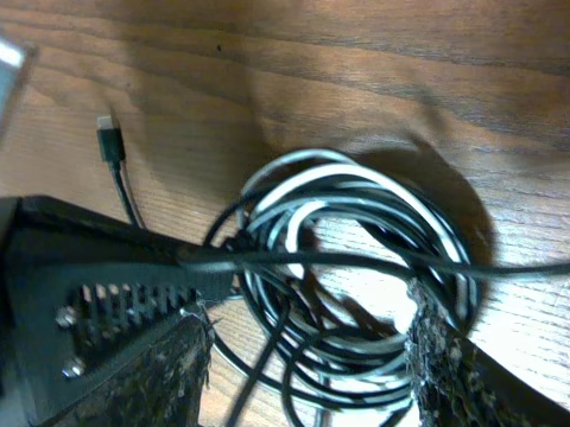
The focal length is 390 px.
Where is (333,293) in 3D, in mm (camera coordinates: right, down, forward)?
(23, 38, 182)

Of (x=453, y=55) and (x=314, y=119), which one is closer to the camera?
(x=453, y=55)

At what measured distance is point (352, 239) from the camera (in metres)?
0.167

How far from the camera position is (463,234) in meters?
0.142

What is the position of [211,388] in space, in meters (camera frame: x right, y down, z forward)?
(-0.048, 0.116, 0.257)

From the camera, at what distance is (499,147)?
13.0 cm

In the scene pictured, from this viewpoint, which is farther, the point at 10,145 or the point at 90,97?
the point at 10,145

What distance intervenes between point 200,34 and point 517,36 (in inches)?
5.37

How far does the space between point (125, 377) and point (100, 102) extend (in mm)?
216

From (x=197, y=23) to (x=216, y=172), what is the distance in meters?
0.073

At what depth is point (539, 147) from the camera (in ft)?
0.405

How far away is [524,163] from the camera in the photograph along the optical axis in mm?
127

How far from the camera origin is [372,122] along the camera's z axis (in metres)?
0.152

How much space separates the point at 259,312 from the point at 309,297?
0.026 metres

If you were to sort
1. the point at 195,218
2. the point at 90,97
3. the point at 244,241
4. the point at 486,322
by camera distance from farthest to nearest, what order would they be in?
the point at 90,97
the point at 195,218
the point at 244,241
the point at 486,322

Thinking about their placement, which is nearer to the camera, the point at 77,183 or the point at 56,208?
the point at 56,208

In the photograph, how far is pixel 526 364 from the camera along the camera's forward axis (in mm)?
144

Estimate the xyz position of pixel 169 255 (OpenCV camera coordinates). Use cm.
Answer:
(-4.6, 1.7, 15.4)

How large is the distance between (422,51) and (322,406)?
15.4 cm

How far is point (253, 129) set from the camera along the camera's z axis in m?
0.184

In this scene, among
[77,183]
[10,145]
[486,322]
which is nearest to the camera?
[486,322]

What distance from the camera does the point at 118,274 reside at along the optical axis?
133 mm

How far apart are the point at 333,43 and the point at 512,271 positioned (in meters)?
0.110
